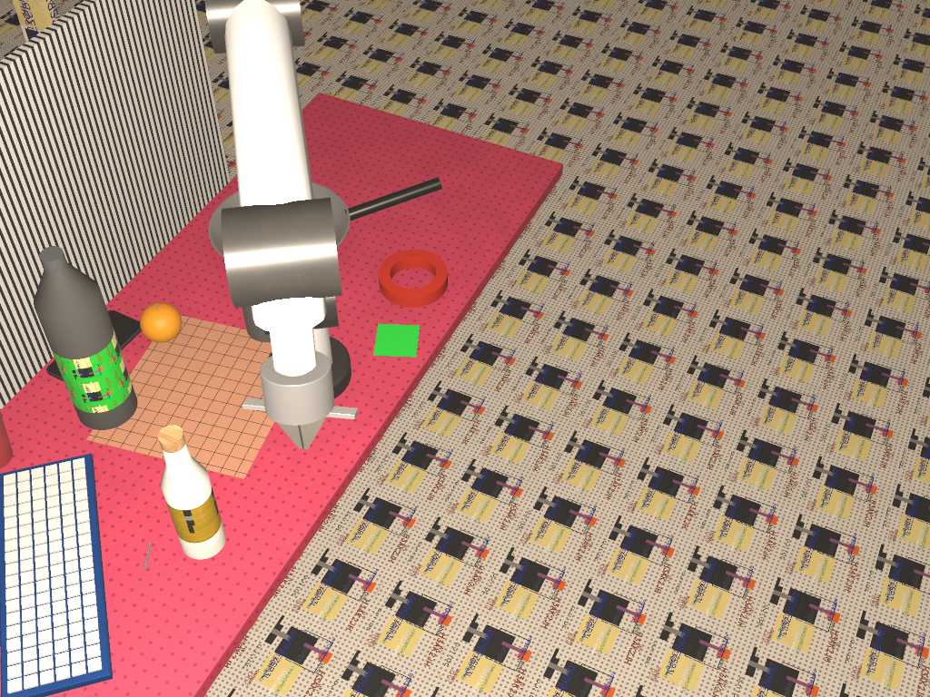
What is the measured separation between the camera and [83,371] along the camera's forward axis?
1.548 metres

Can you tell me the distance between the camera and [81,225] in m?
2.144

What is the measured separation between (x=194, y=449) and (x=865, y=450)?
1686 mm

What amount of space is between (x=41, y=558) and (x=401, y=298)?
0.672m

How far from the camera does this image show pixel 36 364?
7.079 ft

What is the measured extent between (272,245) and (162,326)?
2.454ft

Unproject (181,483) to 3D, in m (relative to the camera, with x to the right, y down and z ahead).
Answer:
(-0.352, 0.168, 1.380)

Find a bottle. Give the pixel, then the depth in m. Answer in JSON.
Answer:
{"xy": [84, 343], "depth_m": 1.513}

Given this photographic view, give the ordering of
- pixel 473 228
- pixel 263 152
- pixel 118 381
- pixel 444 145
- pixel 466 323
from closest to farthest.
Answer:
pixel 263 152 → pixel 118 381 → pixel 473 228 → pixel 444 145 → pixel 466 323

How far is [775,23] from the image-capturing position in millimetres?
3929

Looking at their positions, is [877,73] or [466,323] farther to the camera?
[877,73]

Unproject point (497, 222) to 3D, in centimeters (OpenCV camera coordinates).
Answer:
(5.7, -22.2, 196.3)

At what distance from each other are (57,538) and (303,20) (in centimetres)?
283.3

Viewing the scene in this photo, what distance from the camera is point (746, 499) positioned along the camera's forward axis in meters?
2.537

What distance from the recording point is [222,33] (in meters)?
1.257

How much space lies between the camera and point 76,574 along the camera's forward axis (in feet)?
4.780

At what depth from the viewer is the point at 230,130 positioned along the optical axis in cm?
350.2

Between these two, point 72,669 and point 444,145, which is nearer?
point 72,669
